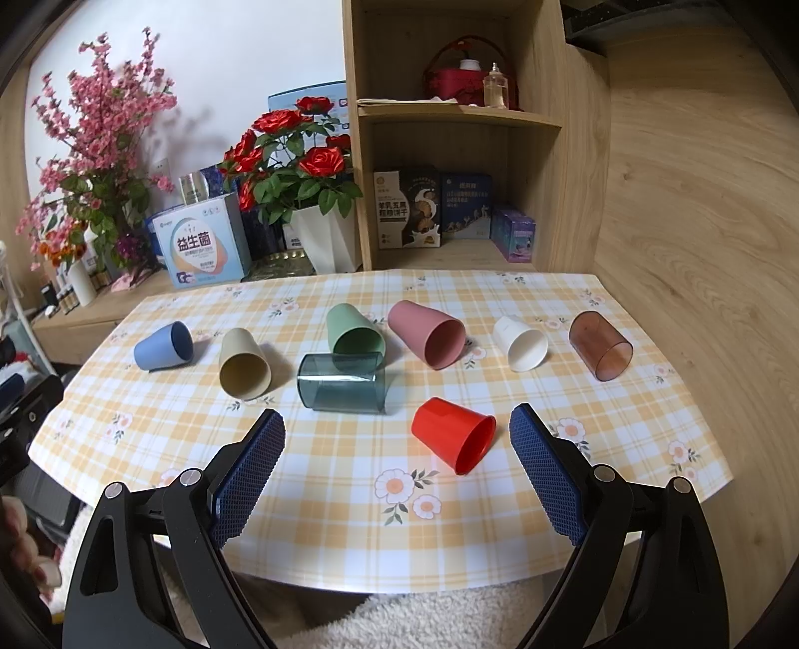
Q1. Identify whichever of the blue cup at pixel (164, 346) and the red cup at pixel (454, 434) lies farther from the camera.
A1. blue cup

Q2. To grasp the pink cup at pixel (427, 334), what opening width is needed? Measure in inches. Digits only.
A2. 2.5

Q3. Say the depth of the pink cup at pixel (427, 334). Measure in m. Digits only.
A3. 0.375

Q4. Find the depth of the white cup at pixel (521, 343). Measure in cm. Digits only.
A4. 40.5

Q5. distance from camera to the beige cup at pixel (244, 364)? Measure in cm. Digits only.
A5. 40.7

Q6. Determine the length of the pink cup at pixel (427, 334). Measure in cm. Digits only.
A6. 11.9

